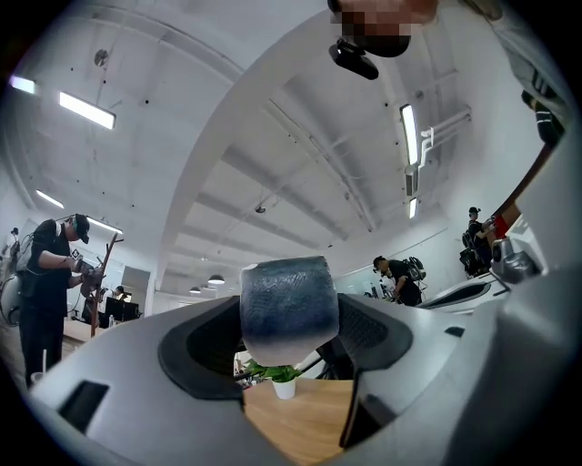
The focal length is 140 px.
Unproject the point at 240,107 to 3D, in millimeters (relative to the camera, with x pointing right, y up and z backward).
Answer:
(-285, 717, -615)

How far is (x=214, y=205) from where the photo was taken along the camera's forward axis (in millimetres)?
3146

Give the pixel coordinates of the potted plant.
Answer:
(277, 376)

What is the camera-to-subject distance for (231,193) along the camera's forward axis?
3.02 m

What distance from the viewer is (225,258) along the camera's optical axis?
534.1 centimetres

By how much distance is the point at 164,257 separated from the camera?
2.01 metres

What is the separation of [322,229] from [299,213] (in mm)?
1436

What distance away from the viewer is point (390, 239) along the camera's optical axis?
14.872 ft

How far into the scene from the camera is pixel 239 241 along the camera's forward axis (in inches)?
190.25

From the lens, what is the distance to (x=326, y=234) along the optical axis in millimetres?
5389

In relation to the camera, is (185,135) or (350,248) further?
(350,248)

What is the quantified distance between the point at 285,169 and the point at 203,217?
8.591ft

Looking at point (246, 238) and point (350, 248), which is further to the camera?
point (350, 248)

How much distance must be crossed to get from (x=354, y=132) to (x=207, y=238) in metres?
4.71

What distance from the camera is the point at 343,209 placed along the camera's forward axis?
410.3 centimetres

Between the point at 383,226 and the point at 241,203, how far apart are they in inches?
205.22

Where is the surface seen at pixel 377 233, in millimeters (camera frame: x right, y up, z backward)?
(3518, -98, -4938)

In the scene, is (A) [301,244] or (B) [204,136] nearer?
(B) [204,136]
